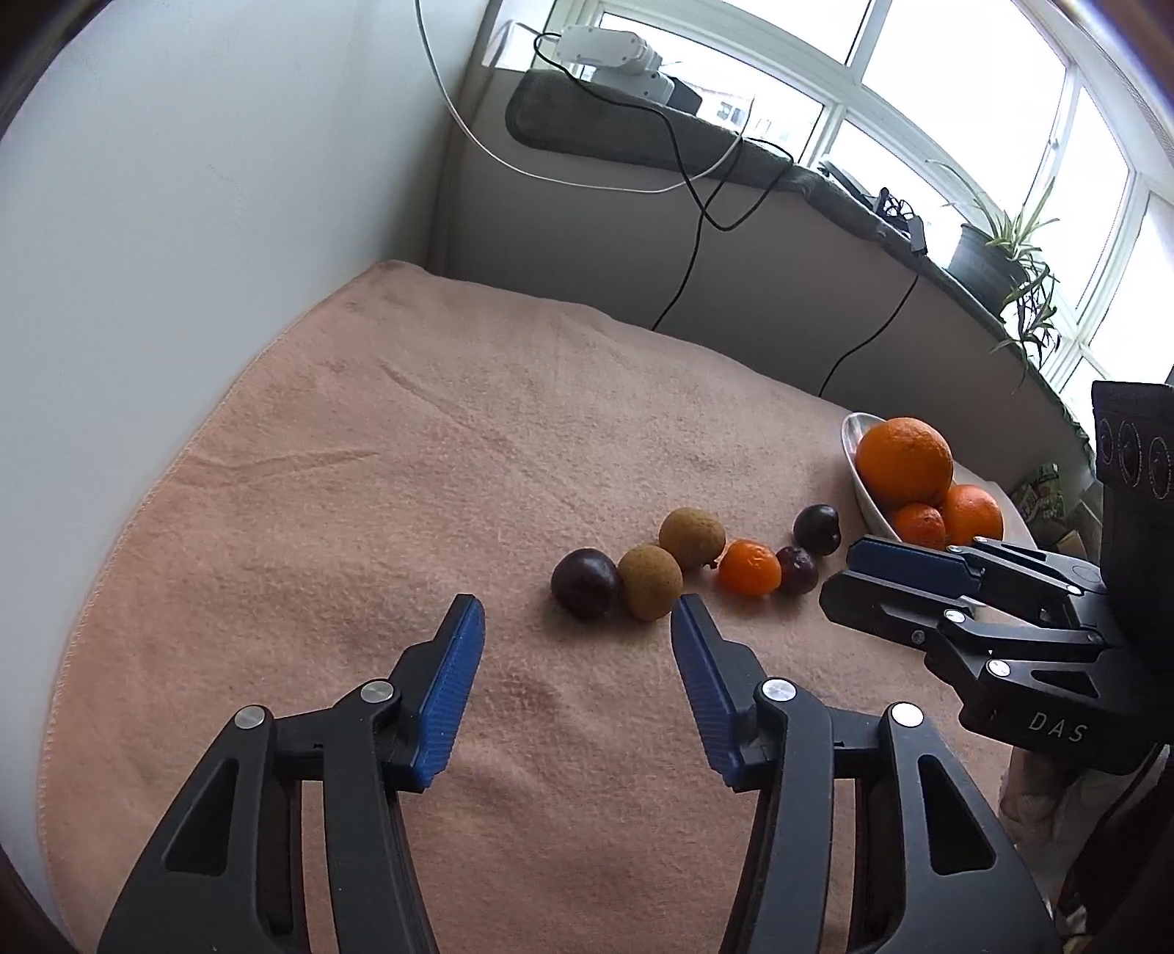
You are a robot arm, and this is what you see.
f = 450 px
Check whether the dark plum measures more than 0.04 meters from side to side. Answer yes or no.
no
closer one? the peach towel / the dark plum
Going with the dark plum.
